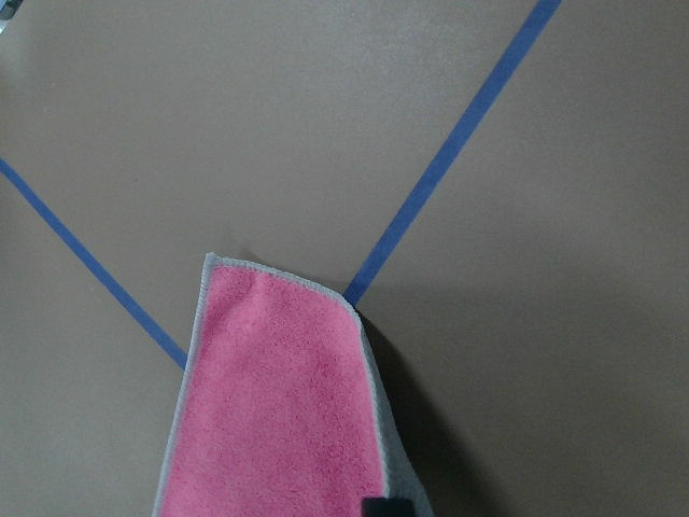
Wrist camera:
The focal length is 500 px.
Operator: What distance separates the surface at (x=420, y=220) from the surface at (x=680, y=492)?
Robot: 17.2 cm
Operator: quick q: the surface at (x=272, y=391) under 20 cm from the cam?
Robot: No
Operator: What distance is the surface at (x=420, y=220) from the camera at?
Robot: 27.3 cm
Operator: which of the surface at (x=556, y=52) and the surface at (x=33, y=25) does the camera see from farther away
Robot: The surface at (x=33, y=25)
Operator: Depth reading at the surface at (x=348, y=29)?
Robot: 30.1 cm
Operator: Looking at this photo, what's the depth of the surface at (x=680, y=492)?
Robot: 21.5 cm
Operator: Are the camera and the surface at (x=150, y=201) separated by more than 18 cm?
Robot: Yes
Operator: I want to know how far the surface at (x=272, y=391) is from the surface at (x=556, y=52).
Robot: 24.4 cm
